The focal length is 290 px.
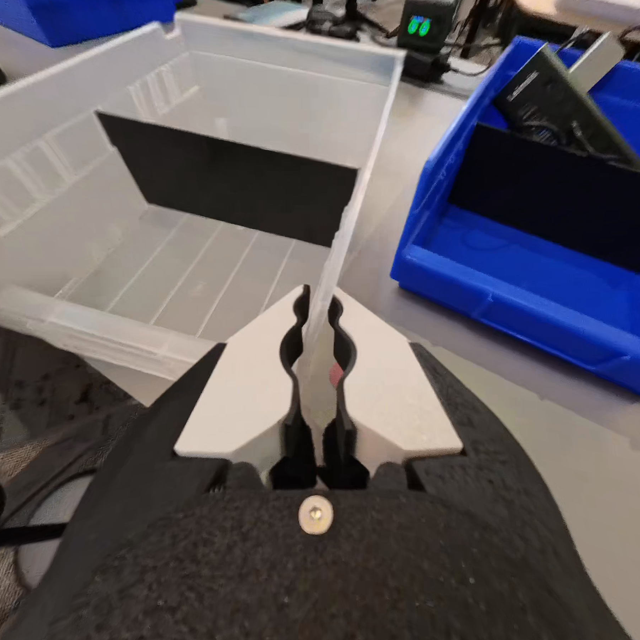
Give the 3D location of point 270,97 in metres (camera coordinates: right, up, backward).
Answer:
(-0.048, 0.213, -0.273)

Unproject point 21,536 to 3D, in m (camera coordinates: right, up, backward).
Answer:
(-0.516, -0.375, -0.500)

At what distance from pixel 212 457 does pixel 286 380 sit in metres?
0.026

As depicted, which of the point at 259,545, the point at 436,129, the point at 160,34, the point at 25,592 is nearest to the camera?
the point at 259,545

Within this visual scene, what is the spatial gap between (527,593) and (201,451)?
61 millimetres

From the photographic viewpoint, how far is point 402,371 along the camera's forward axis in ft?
0.276

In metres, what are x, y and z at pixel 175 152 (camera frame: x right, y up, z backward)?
(-0.107, 0.123, -0.211)

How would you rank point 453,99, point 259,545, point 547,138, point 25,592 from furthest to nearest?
point 25,592, point 453,99, point 547,138, point 259,545

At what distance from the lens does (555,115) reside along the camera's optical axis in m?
0.256

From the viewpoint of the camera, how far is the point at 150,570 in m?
0.044

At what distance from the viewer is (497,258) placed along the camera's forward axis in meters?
0.260

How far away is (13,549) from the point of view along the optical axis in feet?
2.182

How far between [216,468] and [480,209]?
0.323 m

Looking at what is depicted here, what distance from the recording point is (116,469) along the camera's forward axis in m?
0.061

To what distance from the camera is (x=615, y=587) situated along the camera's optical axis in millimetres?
143

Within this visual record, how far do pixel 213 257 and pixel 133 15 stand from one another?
0.659 metres

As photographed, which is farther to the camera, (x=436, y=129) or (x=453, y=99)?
(x=453, y=99)

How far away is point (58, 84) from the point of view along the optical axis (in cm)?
17.9

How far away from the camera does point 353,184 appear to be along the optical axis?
19.2 cm

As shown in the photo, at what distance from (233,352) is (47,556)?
93.1cm

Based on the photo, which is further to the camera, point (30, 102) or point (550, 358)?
point (550, 358)

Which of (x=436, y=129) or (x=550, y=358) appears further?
(x=436, y=129)

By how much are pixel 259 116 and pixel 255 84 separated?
0.026 m
